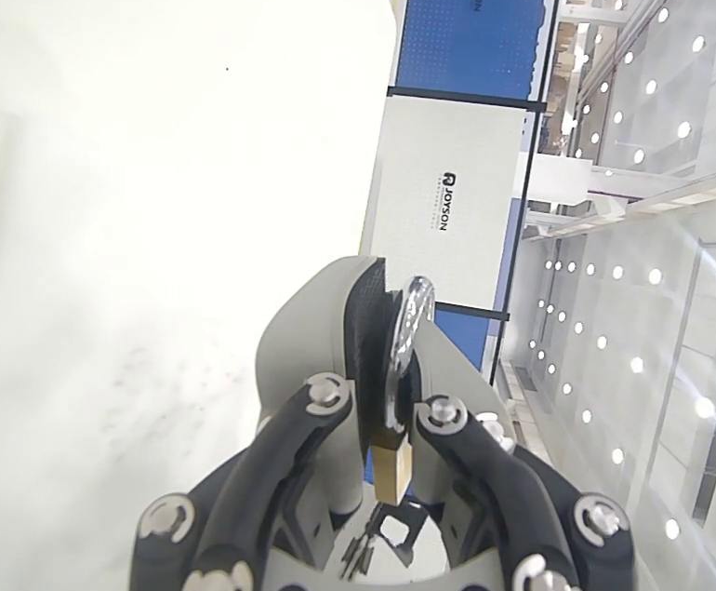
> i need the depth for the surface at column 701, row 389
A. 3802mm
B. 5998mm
A
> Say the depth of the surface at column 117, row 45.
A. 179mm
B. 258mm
A
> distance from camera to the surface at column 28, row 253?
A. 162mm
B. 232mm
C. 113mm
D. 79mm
A
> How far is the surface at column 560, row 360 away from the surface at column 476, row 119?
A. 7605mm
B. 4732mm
B
